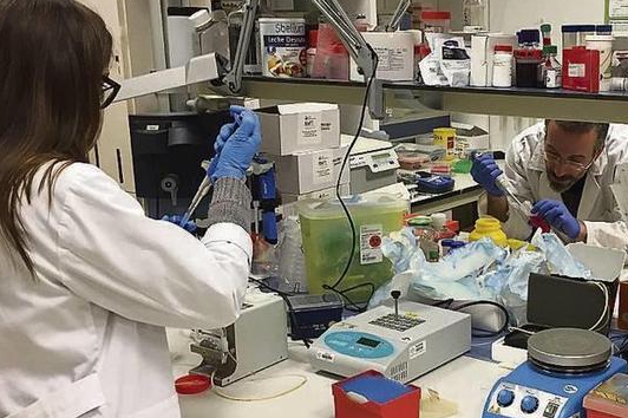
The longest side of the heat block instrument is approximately 0.28 meters.
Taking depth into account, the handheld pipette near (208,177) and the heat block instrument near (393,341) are 0.42 meters apart.
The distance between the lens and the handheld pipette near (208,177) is 2.00 meters.
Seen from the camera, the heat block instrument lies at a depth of 2.01 meters.
